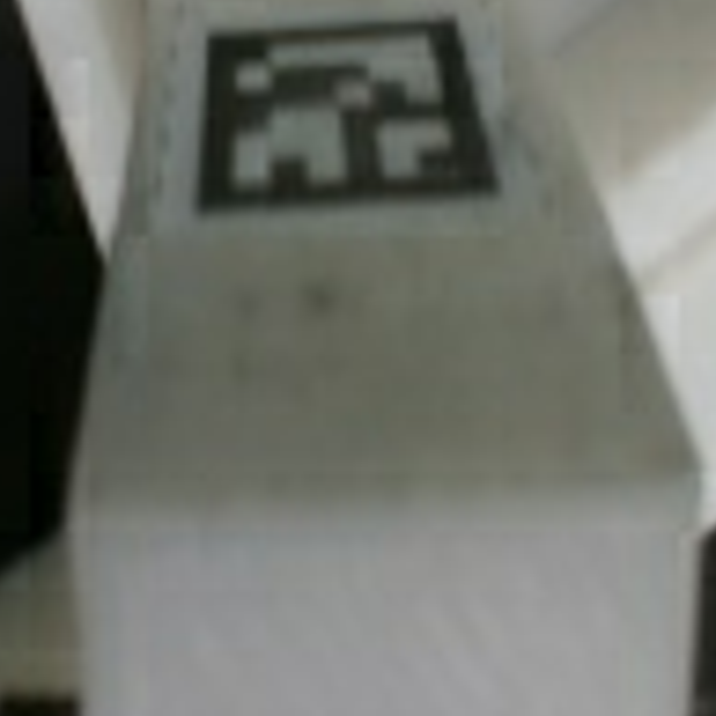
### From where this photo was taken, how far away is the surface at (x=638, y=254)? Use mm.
130 mm.

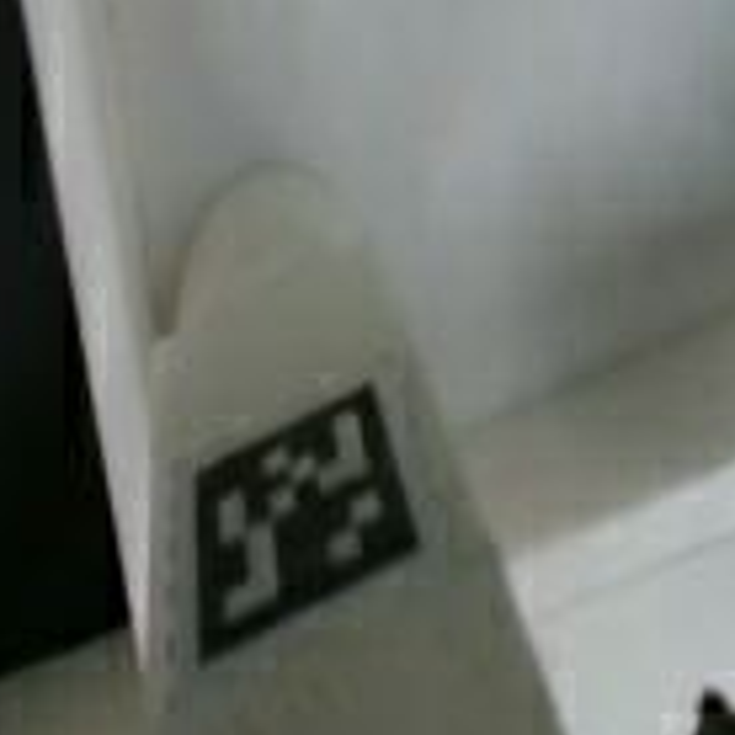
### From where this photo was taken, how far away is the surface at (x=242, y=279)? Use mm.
123 mm.

